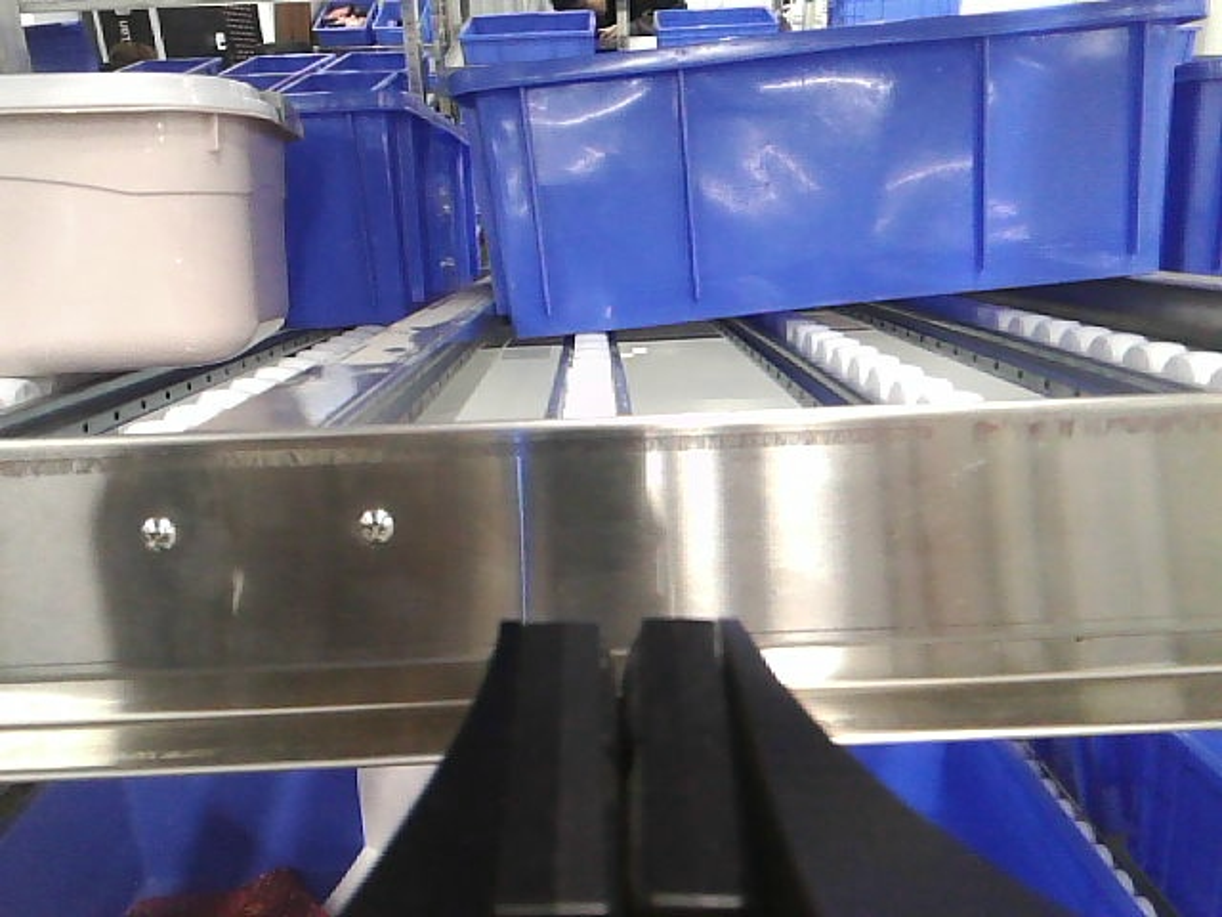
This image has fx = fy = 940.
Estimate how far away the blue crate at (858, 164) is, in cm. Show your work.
Real size: about 42.7 cm
Endpoints: (481, 204), (1165, 132)
Size in pixels = sqrt((1165 - 481)^2 + (204 - 132)^2) = 688 px
Depth = focal length * real size / size in pixels = 940 * 42.7 / 688 = 58.3 cm
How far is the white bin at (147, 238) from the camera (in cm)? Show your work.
Real size: about 15.1 cm
Endpoints: (147, 75), (147, 365)
Size in pixels = 365 - 75 = 290 px
Depth = focal length * real size / size in pixels = 940 * 15.1 / 290 = 48.9 cm
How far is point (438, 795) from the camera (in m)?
0.080
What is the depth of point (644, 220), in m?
0.611
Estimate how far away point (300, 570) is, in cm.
22.3
